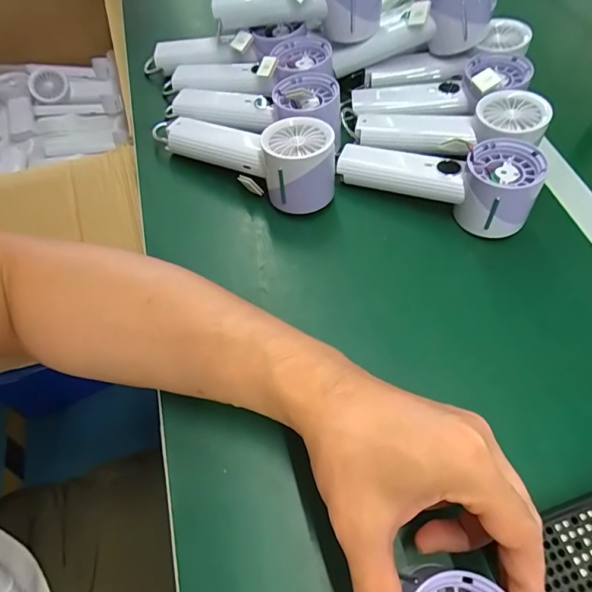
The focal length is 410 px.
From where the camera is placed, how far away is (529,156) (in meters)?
0.349

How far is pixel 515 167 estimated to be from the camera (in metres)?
0.350

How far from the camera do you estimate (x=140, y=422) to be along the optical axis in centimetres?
103.6

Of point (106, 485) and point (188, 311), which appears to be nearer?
point (188, 311)

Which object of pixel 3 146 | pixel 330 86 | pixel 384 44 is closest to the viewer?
pixel 330 86

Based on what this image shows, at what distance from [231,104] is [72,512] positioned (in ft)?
1.484

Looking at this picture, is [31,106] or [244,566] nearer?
[244,566]

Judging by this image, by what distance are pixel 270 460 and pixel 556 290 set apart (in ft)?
0.883

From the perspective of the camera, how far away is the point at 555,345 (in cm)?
32.3

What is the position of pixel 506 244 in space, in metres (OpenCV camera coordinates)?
(0.189, -0.046, 0.370)

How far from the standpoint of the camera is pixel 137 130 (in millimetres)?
423

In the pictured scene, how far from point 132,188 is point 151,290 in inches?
8.18

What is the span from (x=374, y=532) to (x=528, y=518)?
0.226 ft

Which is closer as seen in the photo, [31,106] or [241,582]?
[241,582]

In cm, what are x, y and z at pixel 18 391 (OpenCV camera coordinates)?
(-65.3, 22.6, 96.8)

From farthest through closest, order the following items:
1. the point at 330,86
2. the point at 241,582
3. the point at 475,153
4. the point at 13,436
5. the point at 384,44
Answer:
the point at 13,436 > the point at 384,44 > the point at 330,86 > the point at 475,153 > the point at 241,582

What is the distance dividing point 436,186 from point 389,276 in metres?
0.095

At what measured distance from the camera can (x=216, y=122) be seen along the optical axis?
0.417 metres

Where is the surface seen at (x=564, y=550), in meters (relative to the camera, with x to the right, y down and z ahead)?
(0.159, 0.151, 0.243)

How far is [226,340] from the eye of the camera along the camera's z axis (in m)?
0.239

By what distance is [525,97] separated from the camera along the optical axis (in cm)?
37.4

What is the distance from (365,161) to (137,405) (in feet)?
2.897

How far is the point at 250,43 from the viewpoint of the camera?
17.39 inches
